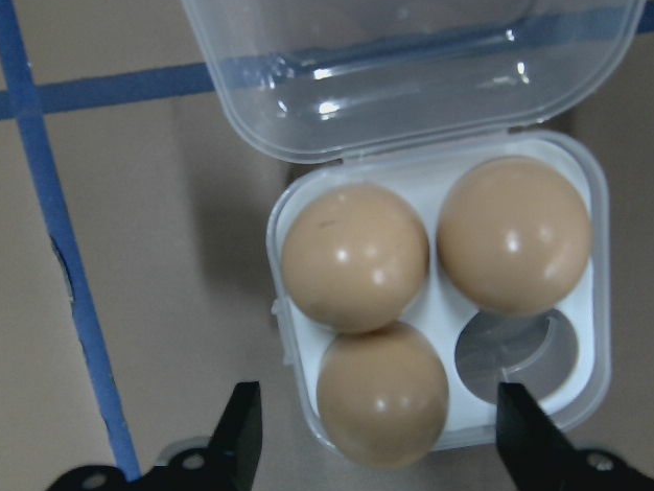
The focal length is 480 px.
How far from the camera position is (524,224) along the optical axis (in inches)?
4.90

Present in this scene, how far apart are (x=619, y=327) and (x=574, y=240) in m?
0.089

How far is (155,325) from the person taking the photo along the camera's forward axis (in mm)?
194

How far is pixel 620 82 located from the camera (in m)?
0.165

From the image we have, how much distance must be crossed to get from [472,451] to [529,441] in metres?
0.100

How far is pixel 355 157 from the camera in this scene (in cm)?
14.7

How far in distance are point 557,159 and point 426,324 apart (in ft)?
0.214

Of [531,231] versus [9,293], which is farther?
[9,293]

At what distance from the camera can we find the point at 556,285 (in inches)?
4.97

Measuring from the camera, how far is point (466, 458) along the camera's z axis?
208 mm

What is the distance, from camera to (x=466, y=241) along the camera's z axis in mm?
128

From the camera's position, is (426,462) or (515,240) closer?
(515,240)

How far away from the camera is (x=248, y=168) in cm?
17.6

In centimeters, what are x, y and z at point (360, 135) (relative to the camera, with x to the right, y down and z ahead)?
(1.1, -3.6, 15.8)

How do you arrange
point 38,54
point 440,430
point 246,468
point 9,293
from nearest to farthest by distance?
point 246,468
point 440,430
point 38,54
point 9,293

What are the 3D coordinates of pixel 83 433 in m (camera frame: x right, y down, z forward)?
(-0.105, 0.081, 0.209)

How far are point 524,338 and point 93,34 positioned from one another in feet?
0.624

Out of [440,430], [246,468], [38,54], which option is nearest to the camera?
[246,468]

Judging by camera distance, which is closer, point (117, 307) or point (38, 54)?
point (38, 54)

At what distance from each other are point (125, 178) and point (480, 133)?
124 mm

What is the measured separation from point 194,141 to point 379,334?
94 mm

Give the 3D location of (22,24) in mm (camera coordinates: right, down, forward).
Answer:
(-103, -75, 164)

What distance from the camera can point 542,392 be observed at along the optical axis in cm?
17.3
